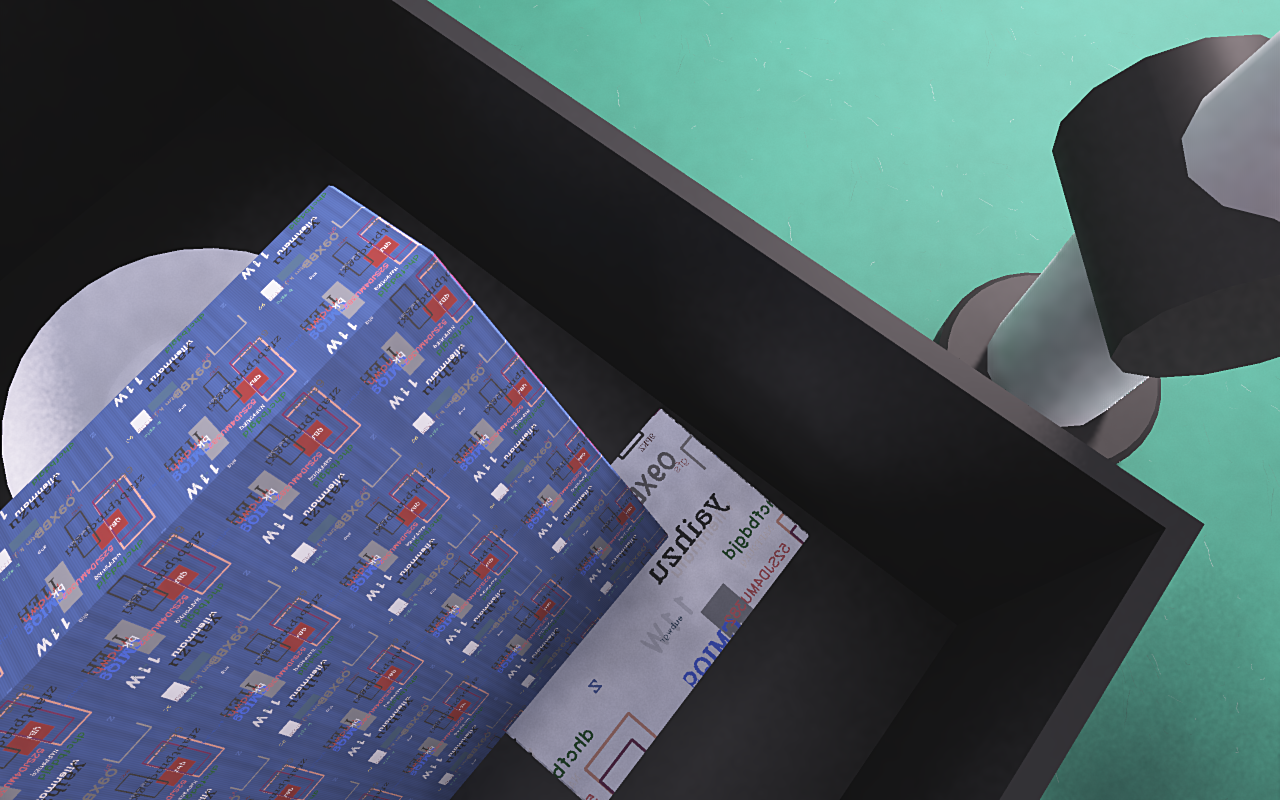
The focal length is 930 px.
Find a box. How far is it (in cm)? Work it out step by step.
Location: (659, 612)
Edge pixels: (523, 746), (732, 470)
Size in pixels = sqrt((732 - 523)^2 + (746 - 470)^2) = 346 px
Real size: about 16.5 cm
Distance from the camera = focal length * real size / size in pixels = 930 * 16.5 / 346 = 44.3 cm
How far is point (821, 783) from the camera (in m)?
0.482
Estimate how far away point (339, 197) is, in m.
0.279
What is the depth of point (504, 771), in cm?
48.3
